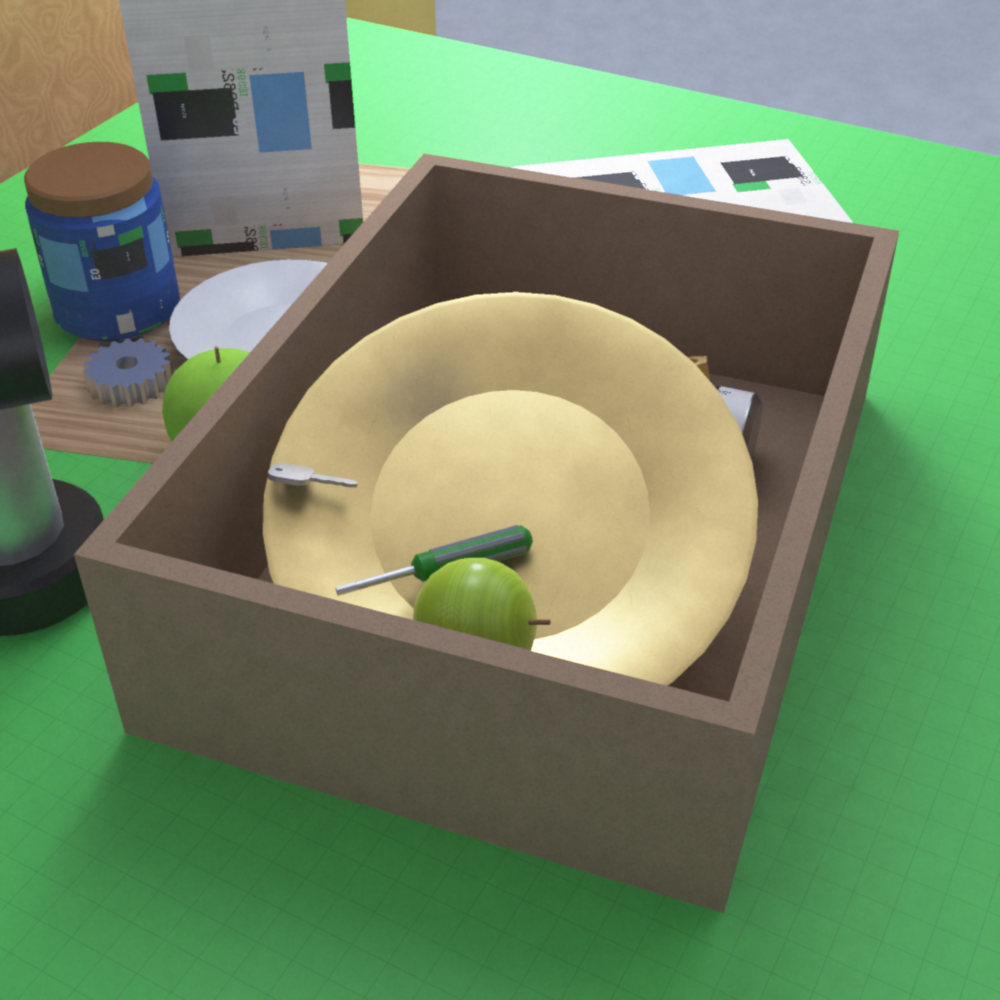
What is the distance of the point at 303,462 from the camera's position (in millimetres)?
708

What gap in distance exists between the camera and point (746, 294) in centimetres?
85.7

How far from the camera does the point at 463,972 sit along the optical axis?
58.3 centimetres

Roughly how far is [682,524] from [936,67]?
9.442ft

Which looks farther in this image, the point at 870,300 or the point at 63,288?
the point at 63,288

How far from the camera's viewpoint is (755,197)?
108.6 cm

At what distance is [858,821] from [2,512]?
445mm

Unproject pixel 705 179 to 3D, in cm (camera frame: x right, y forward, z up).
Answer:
(16.4, 110.9, 25.6)

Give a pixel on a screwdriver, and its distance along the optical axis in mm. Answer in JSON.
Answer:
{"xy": [452, 552], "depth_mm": 670}

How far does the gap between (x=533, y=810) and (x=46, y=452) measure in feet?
1.369

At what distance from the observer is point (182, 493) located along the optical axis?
0.659 m

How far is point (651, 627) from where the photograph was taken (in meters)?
0.664

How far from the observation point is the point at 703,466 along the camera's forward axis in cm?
70.0

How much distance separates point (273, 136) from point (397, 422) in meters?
0.345

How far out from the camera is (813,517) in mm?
619

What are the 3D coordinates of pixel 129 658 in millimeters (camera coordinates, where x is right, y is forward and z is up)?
(-171, 640, -73)

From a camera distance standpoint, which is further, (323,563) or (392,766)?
(323,563)

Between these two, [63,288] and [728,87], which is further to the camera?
[728,87]

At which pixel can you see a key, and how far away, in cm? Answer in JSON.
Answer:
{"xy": [304, 476], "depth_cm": 68.9}
